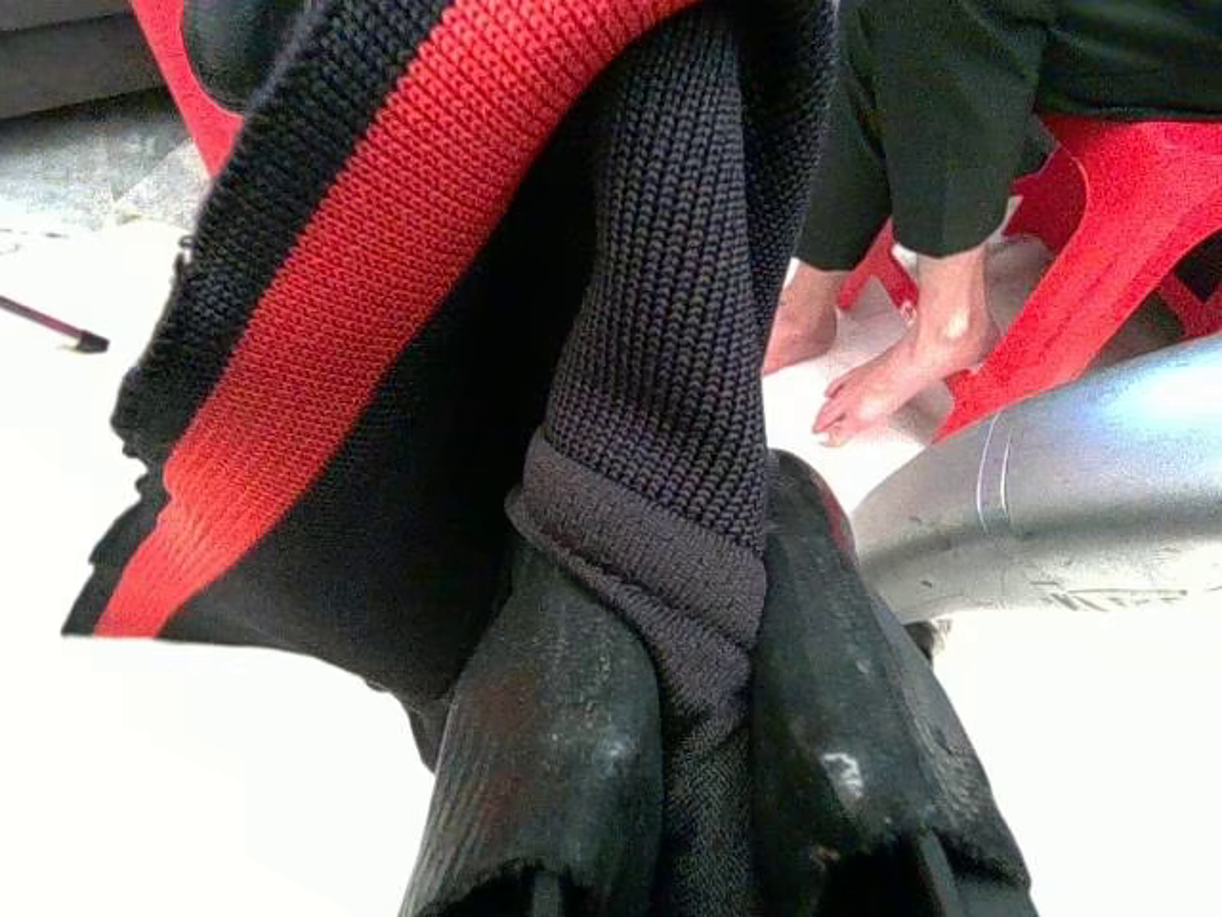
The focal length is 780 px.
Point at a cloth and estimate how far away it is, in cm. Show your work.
Position in the image: (379, 352)
Endpoints: (119, 403), (766, 460)
Span in pixels = √((766 - 119)² + (460 - 403)²) = 650 px
Actual span ≈ 5.6 cm
Distance from the camera = focal length · actual span / span in pixels = 780 · 5.6 / 650 = 6.7 cm
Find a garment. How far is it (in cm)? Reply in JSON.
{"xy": [944, 81], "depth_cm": 58.7}
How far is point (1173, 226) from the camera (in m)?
0.62
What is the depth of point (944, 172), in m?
0.64
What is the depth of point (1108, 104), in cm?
59.4
